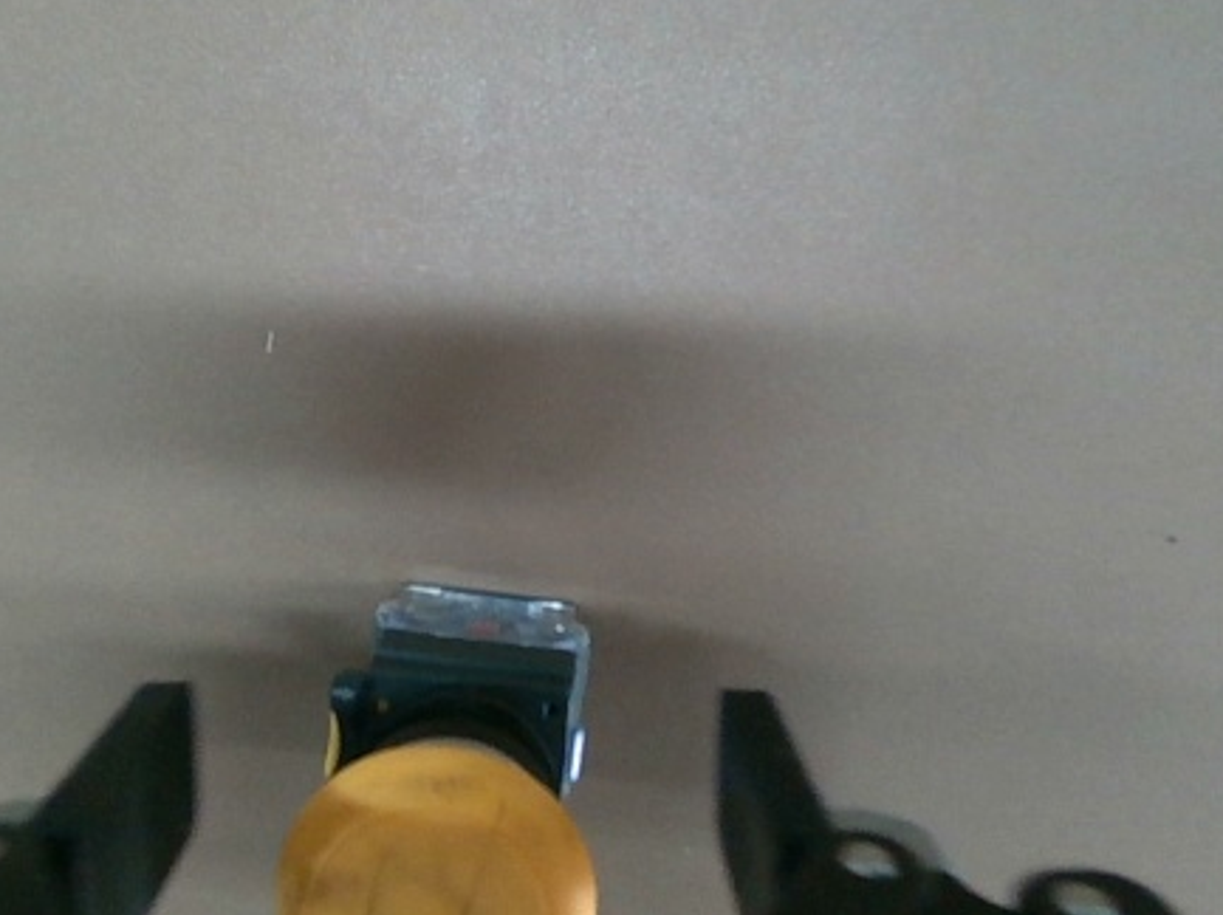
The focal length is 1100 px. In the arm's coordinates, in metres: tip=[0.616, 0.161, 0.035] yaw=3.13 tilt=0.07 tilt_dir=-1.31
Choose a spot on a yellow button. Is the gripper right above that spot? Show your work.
Yellow button: at (439, 865)
Spot straight below the gripper: (466, 732)
Offset right in the image ≈ -0.001 m
Offset up in the image ≈ 0.000 m
Image right, in the arm's axes = (cos(yaw), sin(yaw)) = (cos(3.13), sin(3.13)) = (-1.000, 0.012)
Image up, in the arm's axes = (-sin(yaw), cos(yaw)) = (-0.012, -1.000)
Move = offset right * image right + offset up * image up = -0.001 * (-1.000, 0.012) + 0.000 * (-0.012, -1.000) = (0.001, 0.000) m
Target = tip + move = (0.616, 0.161) + (0.001, 0.000) = (0.617, 0.161) m
Distance to move = sqrt(0.001^2 + 0.000^2) = 0.001 m
Lined up (within 0.02 m)? 0.001 < 0.02, so yes
